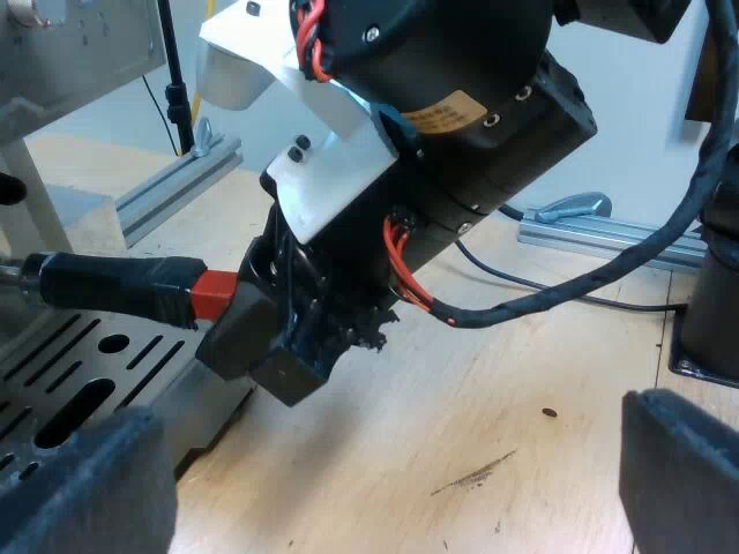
So how far away from us is the surface at (x=713, y=253) in this picture in mm? Number only.
=> 460
What's the distance to the tabletop at (x=486, y=394) from the camera position in mm? Number only.
=> 483
Which of the two, the surface at (x=326, y=481) or the surface at (x=546, y=387), is further from the camera?
=> surface at (x=546, y=387)
